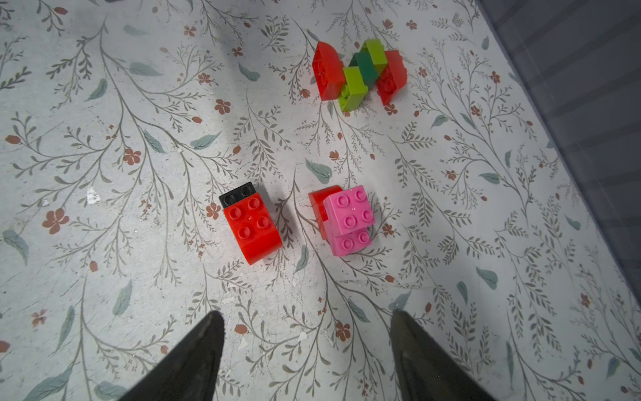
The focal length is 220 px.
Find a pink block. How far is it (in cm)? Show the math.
Position in the image: (350, 215)
Edge pixels: (340, 191), (357, 251)
Span in pixels = sqrt((357 - 340)^2 + (251 - 191)^2) = 62 px
Physical span ≈ 5.4 cm
Depth = focal length * physical span / span in pixels = 220 * 5.4 / 62 = 19.2 cm
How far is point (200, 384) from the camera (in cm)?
7.9
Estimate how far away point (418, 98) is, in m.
0.300
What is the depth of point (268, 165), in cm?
23.5
